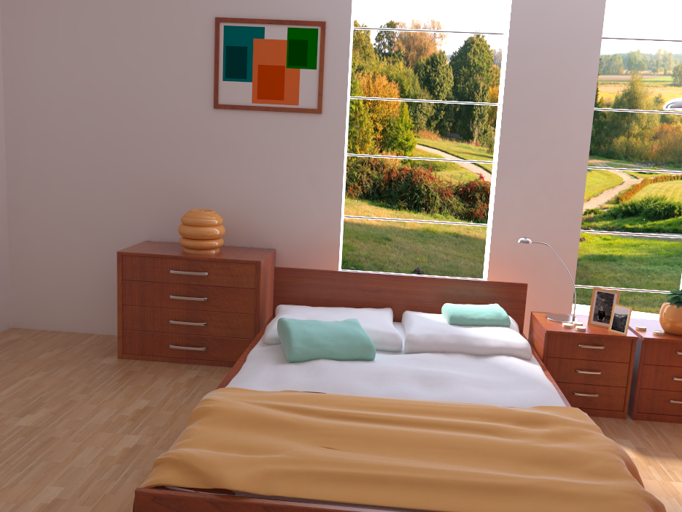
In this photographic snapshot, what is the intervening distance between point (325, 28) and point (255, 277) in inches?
58.1

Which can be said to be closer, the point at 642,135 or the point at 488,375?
the point at 488,375

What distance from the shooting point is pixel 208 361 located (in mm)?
3668

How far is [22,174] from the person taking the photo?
4009mm

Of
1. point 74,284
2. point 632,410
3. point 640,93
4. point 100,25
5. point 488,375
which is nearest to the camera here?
point 488,375

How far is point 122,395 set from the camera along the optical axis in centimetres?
320

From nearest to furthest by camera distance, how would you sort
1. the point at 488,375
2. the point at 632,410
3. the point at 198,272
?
the point at 488,375, the point at 632,410, the point at 198,272

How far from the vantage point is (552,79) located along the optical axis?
363cm

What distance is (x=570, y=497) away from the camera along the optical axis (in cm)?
183

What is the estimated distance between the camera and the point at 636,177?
545 centimetres

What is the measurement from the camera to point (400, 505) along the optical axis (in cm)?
179

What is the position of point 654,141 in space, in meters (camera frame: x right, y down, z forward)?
(2.62, -0.96, 5.36)

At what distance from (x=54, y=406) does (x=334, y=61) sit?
2.34 metres

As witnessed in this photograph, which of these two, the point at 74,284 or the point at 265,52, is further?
the point at 74,284

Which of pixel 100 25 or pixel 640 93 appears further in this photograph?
pixel 640 93

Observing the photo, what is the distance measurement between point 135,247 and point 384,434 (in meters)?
2.20

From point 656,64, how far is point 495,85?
4.24 feet

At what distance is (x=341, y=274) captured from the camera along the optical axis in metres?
3.67

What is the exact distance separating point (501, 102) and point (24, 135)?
2.88 metres

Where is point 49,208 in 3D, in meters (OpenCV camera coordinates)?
(-1.81, -0.29, 4.03)

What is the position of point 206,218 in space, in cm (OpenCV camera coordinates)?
(-75, -21, 363)

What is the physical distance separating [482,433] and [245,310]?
69.0 inches

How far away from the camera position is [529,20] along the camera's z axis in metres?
3.59
